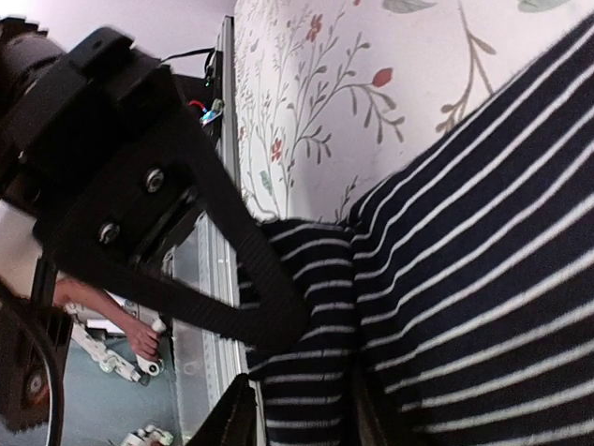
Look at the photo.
Given the spot at column 455, row 24 and the spot at column 302, row 190, return the one closer to the camera. Answer in a sentence. -> Comparing the spot at column 455, row 24 with the spot at column 302, row 190, the nearer to the camera is the spot at column 455, row 24.
Using depth, how far is the spot at column 430, row 20 from the spot at column 302, row 190? Round it. Answer in a sentence. -> The real-world distance between the spot at column 430, row 20 and the spot at column 302, row 190 is approximately 10cm.
How much distance lies between the spot at column 455, row 24 and the spot at column 360, row 36, point to point? Round it. Answer in a sentence. -> In the real scene, the spot at column 455, row 24 and the spot at column 360, row 36 are separated by 5cm, point to point.
In three-dimensional space, how far apart are the spot at column 182, row 58 and the spot at column 375, row 348? Round it. Answer in a sentence. -> The distance of the spot at column 182, row 58 from the spot at column 375, row 348 is about 67cm.
What depth would a depth sensor at the camera report for the spot at column 430, row 20? Round it. Answer in a sentence. -> The spot at column 430, row 20 has a depth from the camera of 8cm.
camera to the spot at column 360, row 36 distance pls
Round it. Answer in a sentence. -> Looking through the camera, the spot at column 360, row 36 is about 12cm away.
depth check: the spot at column 182, row 58 vs the spot at column 419, row 163, which is farther
Answer in a sentence. -> Ranking the spot at column 182, row 58 and the spot at column 419, row 163 by depth, the farther comes out as the spot at column 182, row 58.
Give me the depth of the spot at column 375, row 348. Round it. Answer in a sentence. -> The depth at the spot at column 375, row 348 is 8cm.
